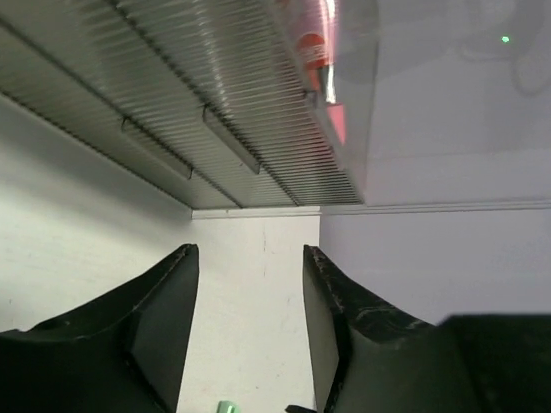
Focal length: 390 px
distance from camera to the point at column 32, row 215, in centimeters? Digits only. 21.5
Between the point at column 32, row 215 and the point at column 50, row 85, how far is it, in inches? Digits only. 3.0
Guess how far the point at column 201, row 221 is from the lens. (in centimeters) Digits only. 38.4
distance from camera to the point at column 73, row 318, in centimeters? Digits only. 7.7
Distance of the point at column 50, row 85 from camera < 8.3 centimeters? no
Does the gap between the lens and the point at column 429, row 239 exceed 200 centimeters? no
